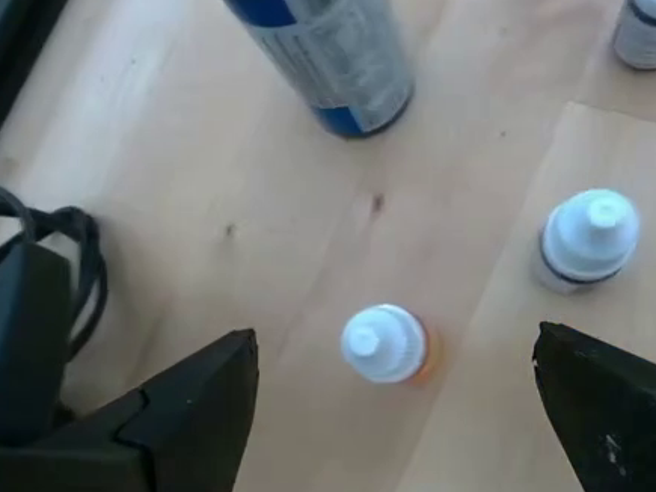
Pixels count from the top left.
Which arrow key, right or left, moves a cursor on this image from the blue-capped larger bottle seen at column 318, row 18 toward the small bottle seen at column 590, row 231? right
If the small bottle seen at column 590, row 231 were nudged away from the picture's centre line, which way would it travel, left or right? right
